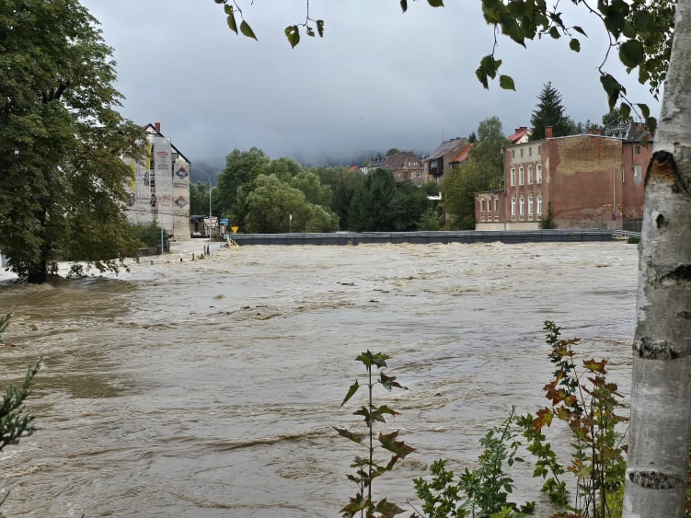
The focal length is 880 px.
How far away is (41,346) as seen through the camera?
1819 cm

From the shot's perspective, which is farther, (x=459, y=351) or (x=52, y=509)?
(x=459, y=351)

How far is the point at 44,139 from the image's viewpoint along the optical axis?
29.3 metres

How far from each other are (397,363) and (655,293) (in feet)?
40.2

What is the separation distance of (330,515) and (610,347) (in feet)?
32.1

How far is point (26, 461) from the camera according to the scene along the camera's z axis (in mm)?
8620

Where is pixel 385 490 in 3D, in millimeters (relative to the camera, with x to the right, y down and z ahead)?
(336, 1928, 7322)

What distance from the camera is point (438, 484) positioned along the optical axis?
14.2 feet

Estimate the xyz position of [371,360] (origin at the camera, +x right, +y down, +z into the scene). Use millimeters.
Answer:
(107, 422, 3670)

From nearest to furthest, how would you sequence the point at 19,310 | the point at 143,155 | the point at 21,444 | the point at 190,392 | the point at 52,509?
1. the point at 52,509
2. the point at 21,444
3. the point at 190,392
4. the point at 19,310
5. the point at 143,155

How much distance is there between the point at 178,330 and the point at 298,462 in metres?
12.7

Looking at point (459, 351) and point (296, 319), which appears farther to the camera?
point (296, 319)

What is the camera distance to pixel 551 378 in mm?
12449

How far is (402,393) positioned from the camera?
38.1ft

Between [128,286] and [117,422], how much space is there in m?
25.6

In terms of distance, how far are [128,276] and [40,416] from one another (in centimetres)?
3127

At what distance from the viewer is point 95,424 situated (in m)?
10.3

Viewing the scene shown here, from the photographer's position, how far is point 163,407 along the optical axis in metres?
11.3

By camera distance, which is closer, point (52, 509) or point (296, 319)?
point (52, 509)

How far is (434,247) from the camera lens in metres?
70.6

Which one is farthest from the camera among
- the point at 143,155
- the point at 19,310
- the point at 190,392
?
the point at 143,155

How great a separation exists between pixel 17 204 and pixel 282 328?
42.0 feet

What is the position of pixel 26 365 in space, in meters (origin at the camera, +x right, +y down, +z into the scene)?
(-5.57, 1.86, 15.28)
